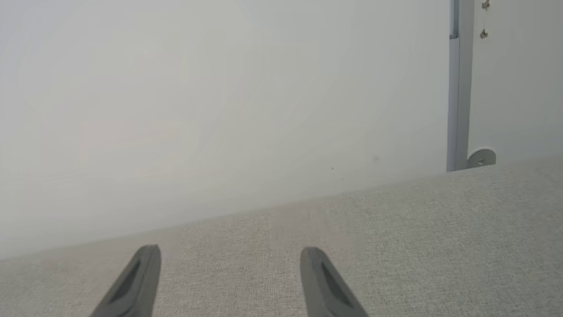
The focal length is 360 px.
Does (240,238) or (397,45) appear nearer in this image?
(240,238)

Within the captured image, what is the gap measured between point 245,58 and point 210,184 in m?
0.204

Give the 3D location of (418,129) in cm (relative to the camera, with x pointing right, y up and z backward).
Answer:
(19.8, 3.9, -56.9)

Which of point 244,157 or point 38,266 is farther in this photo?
point 244,157

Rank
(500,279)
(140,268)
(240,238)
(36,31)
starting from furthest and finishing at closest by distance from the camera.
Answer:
(36,31)
(240,238)
(500,279)
(140,268)

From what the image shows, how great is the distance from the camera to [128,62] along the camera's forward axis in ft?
1.684

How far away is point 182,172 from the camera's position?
58.1cm

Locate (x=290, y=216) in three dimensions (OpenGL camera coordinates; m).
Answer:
(0.010, -0.065, -0.401)

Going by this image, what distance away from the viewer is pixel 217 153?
570mm

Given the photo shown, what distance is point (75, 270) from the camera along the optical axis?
391 mm

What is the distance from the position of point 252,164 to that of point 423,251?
0.328 m

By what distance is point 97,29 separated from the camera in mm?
495

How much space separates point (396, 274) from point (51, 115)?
1.786 feet

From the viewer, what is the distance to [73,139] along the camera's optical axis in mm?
551

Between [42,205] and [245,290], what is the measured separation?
509 mm

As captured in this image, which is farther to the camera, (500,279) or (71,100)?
(71,100)

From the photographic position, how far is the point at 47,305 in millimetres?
334

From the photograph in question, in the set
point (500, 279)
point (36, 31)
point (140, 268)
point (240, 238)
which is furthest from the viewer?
point (36, 31)

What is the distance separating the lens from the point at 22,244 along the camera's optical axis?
628 millimetres

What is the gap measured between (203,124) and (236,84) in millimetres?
77

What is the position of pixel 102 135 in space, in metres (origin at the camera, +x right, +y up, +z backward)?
(-0.287, 0.040, -0.550)

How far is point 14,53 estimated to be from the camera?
50.0 centimetres

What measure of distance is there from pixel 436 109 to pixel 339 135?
13.7 centimetres
